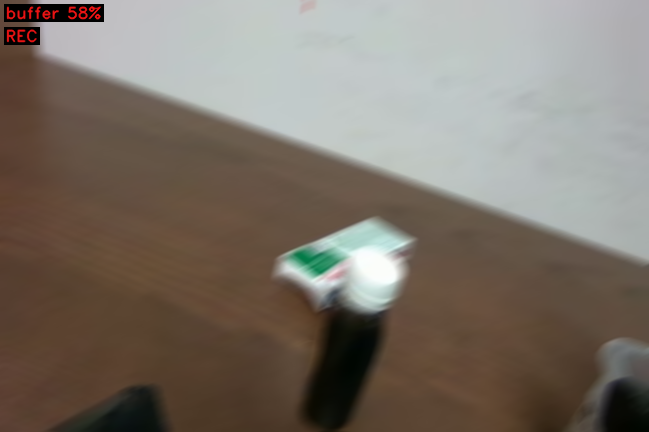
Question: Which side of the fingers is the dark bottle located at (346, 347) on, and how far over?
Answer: 0.5 inches left

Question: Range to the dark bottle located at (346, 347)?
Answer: about 9.6 inches

